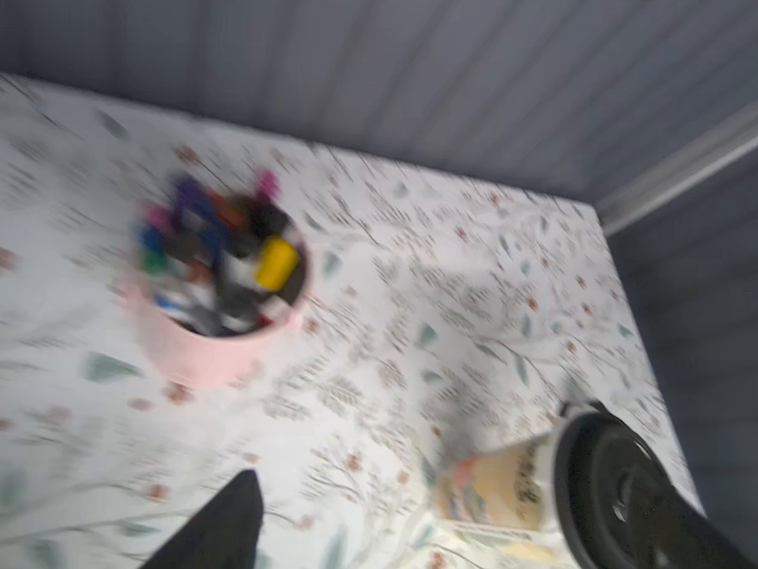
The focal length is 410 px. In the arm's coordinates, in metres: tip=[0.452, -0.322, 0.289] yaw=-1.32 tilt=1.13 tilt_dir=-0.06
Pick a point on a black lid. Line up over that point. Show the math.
Black lid: pixel (608, 460)
Where the gripper would land: (230, 519)
Gap right in the image ≈ 0.162 m
Gap up in the image ≈ 0.025 m
Image right, in the arm's axes = (cos(yaw), sin(yaw)) = (cos(-1.32), sin(-1.32)) = (0.248, -0.969)
Image up, in the arm's axes = (-sin(yaw), cos(yaw)) = (0.969, 0.248)
Move = gap right × image right + gap up × image up = 0.162 × (0.248, -0.969) + 0.025 × (0.969, 0.248) = (0.064, -0.151) m
New position = tip + move = (0.452, -0.322) + (0.064, -0.151) = (0.516, -0.473) m
Length of the move = √(0.064² + (-0.151)²) = 0.164 m
Already lined up (within 0.02 m)? 0.164 ≥ 0.02, so no
